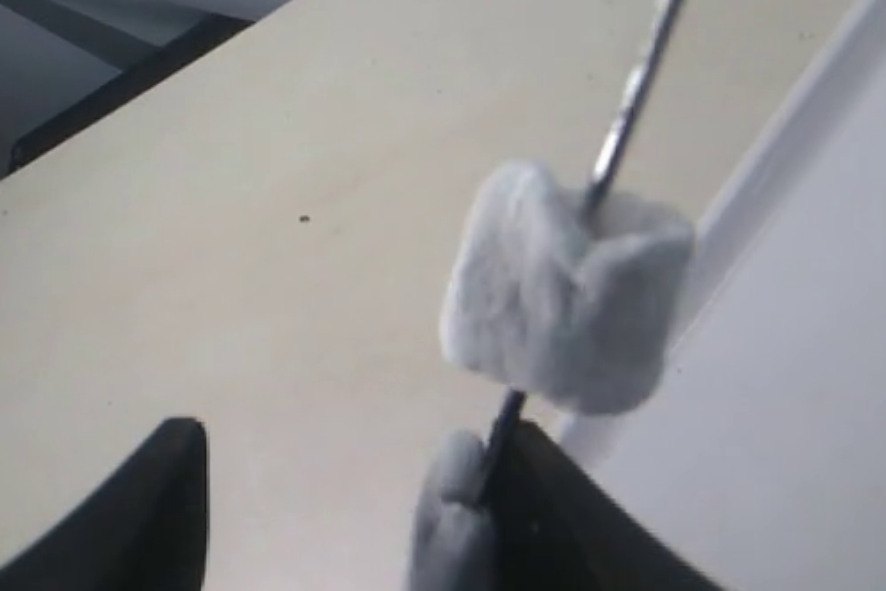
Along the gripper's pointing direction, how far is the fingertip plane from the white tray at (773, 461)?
About 13.2 centimeters
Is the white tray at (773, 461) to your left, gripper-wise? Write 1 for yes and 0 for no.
0
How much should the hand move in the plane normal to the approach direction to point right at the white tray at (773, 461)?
Right by 13.3 centimeters, down by 8.7 centimeters
